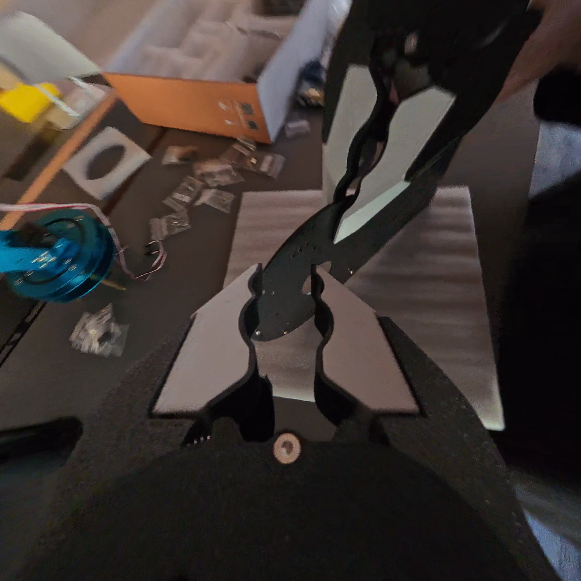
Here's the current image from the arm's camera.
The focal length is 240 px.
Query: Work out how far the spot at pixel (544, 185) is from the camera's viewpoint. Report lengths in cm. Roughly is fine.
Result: About 134 cm.
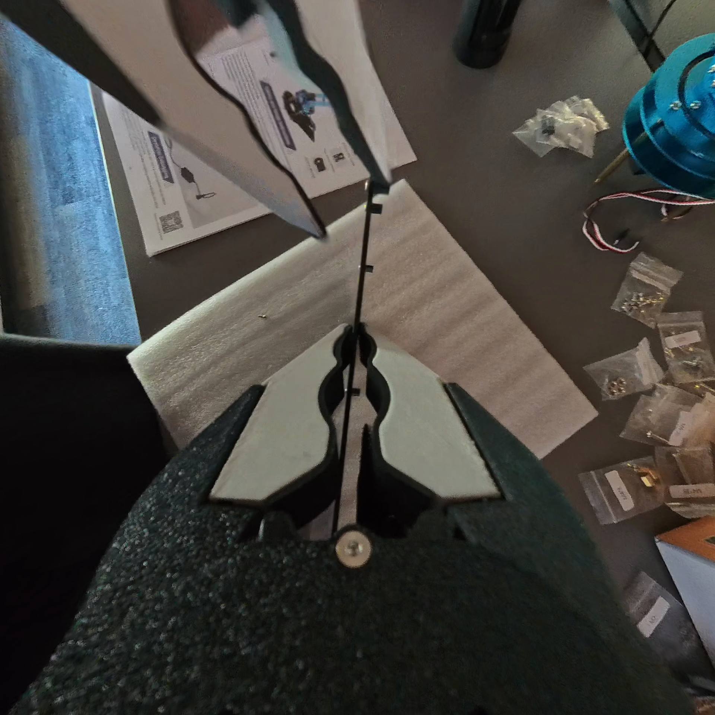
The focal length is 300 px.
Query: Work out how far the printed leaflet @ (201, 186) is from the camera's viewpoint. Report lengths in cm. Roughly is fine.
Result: About 31 cm.
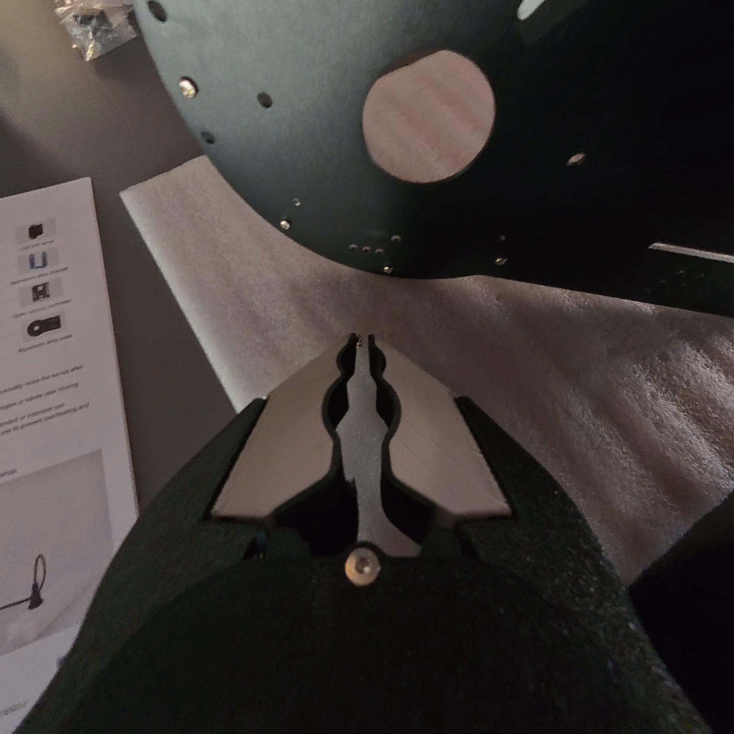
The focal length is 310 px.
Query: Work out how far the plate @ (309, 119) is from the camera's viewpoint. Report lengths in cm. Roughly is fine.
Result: About 10 cm.
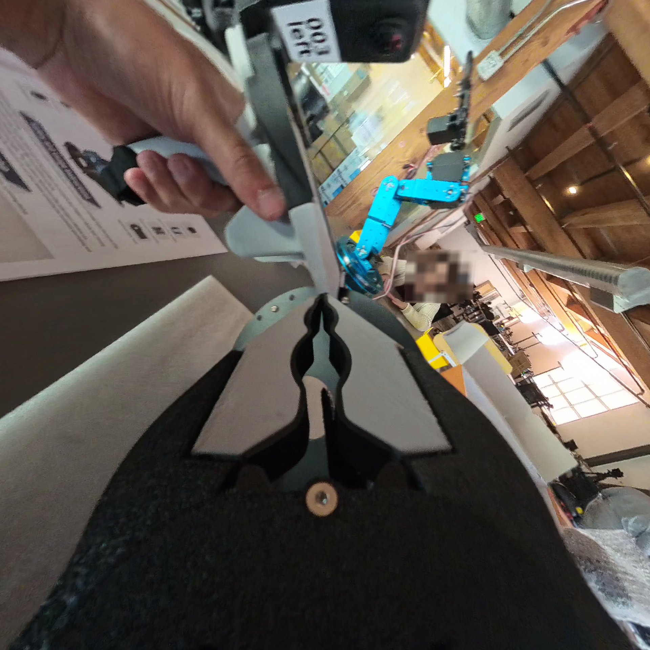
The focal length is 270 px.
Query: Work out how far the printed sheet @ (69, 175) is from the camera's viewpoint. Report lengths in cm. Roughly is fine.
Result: About 23 cm.
